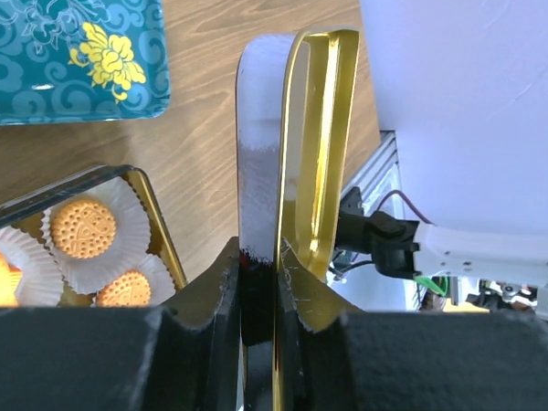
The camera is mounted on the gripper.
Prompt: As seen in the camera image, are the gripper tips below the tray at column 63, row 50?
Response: Yes

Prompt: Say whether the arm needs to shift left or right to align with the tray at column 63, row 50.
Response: Left

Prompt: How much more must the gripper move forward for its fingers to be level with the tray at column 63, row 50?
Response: 18.2 cm

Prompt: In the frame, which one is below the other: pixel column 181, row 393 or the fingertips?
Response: Pixel column 181, row 393

